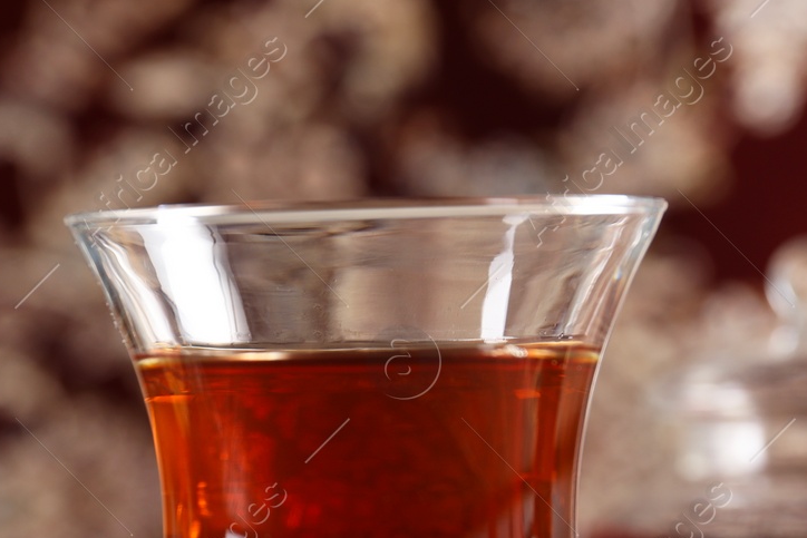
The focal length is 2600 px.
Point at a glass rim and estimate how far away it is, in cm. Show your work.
Pixel: (379, 211)
Endpoints: (64, 222), (668, 205)
Span in the image = √((668 - 64)² + (222 - 205)²) = 604 px
Physical span ≈ 5.9 cm
Distance from the camera = focal length × physical span / span in the image = 2600 × 5.9 / 604 = 25.4 cm
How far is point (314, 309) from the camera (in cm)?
25.9
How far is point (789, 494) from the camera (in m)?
0.471
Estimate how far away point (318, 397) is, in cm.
26.2
